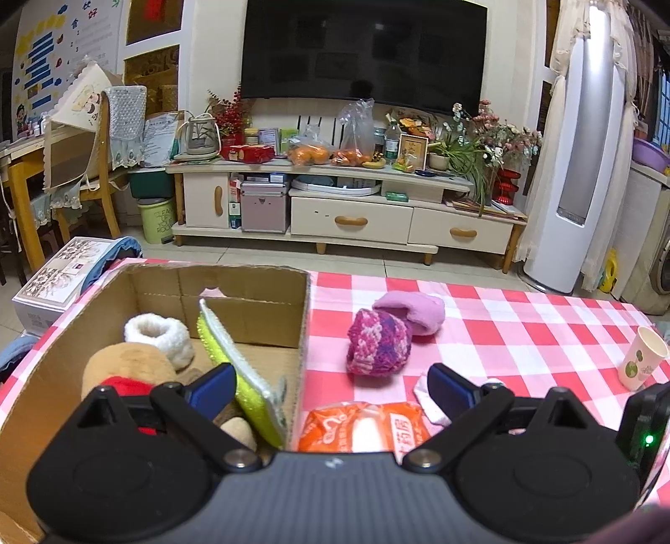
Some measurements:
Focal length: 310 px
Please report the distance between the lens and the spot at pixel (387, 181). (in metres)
1.27
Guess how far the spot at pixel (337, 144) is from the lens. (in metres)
1.42
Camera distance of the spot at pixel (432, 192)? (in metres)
1.28
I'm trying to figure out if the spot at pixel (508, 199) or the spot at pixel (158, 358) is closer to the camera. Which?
spot at pixel (158, 358)
